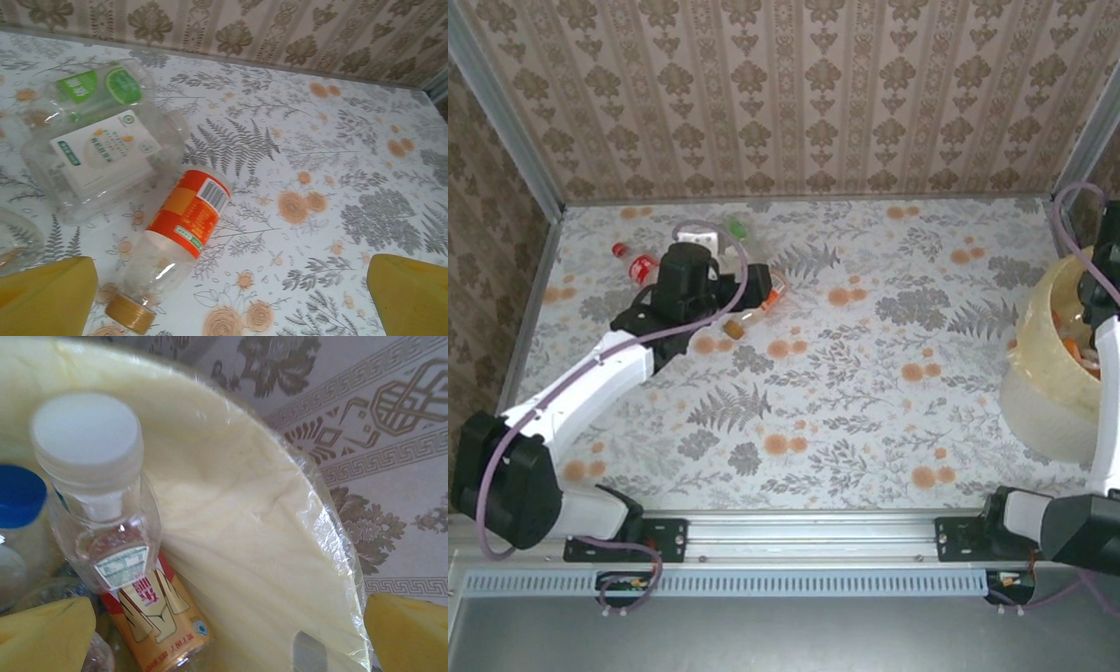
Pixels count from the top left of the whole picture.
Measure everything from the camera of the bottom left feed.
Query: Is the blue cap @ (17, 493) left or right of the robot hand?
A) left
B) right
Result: A
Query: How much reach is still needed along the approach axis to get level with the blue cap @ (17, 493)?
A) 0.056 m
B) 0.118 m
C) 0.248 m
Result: A
